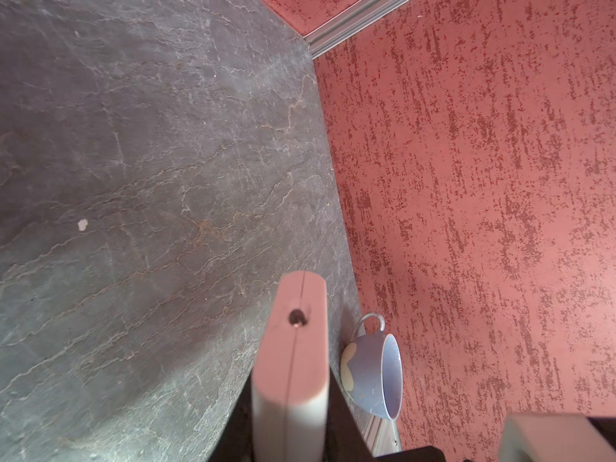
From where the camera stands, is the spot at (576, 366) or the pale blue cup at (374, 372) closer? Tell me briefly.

The pale blue cup at (374, 372) is closest.

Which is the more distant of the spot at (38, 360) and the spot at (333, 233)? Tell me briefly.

The spot at (333, 233) sits farther back.

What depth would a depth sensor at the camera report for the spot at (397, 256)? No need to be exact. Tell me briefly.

581 millimeters or so.

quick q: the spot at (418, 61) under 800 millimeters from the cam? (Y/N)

Y

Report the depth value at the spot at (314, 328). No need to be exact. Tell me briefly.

Roughly 75 millimeters from the viewpoint.

